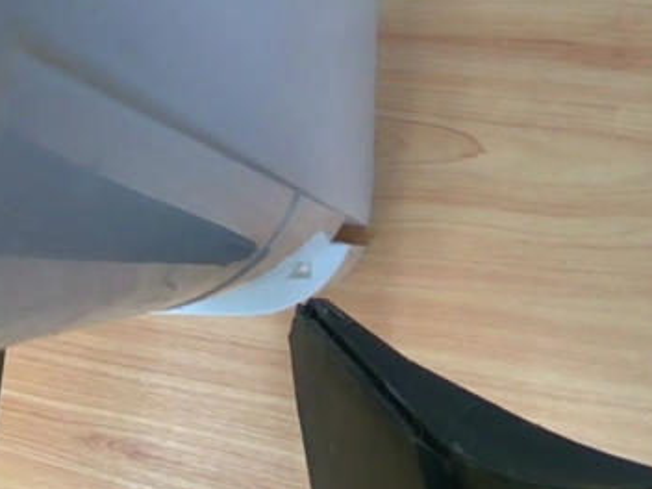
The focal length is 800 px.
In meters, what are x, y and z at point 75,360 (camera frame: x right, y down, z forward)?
(-0.085, 0.040, 0.262)

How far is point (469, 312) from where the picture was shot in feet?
0.82

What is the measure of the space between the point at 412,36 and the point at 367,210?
5.5cm

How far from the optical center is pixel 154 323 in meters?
0.26

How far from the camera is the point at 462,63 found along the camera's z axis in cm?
25.1

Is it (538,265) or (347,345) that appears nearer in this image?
(347,345)

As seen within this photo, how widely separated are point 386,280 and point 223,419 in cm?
6.8

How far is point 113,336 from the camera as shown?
261 millimetres

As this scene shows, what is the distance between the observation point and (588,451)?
0.08 m

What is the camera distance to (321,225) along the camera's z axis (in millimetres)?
190

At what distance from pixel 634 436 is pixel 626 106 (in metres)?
0.09

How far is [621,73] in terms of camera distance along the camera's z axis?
0.25m

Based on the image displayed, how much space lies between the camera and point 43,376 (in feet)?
0.86

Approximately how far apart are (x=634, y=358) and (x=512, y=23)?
101mm

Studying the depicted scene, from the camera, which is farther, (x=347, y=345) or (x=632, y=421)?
(x=632, y=421)

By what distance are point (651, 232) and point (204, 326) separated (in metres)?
0.13

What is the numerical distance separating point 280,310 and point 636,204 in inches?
4.10

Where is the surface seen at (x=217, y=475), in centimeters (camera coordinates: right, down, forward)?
(-3.5, 7.4, 25.9)

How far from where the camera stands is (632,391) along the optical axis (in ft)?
0.81

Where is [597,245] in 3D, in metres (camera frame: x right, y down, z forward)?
(0.074, 0.000, 0.248)
